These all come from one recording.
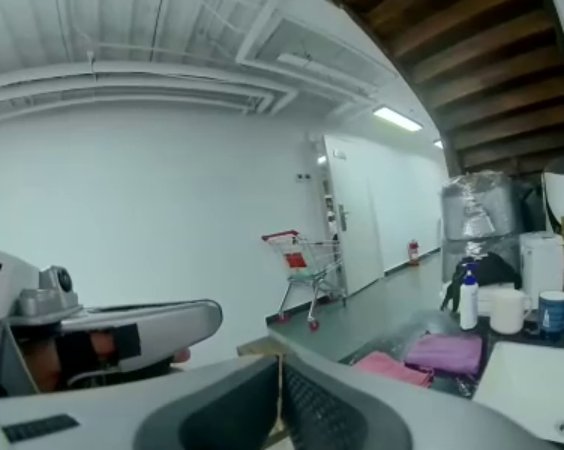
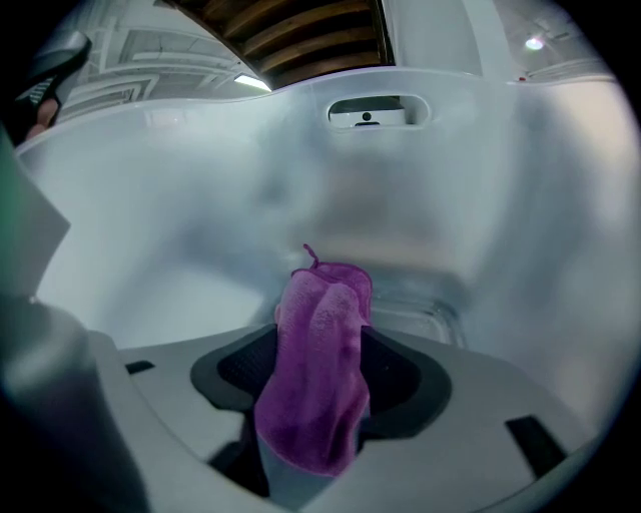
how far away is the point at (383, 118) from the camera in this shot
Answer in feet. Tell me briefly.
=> Its depth is about 2.2 feet.
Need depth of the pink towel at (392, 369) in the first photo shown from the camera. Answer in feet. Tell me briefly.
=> It's roughly 1.2 feet from the lens.
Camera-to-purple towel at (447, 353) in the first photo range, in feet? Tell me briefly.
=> Estimated at 1.2 feet.
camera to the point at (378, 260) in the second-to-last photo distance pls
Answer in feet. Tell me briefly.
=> Approximately 10.2 feet.
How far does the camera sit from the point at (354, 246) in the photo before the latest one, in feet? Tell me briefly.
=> About 9.1 feet.
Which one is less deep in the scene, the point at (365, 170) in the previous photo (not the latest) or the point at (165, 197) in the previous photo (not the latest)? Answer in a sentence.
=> The point at (165, 197) in the previous photo (not the latest) is closest.
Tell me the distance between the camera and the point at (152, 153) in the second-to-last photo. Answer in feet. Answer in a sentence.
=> The point at (152, 153) in the second-to-last photo sits about 5.7 feet away.
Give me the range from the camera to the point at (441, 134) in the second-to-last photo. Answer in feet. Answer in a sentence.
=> The point at (441, 134) in the second-to-last photo sits about 6.0 feet away.
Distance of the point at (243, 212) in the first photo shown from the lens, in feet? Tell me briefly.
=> That's 7.0 feet.
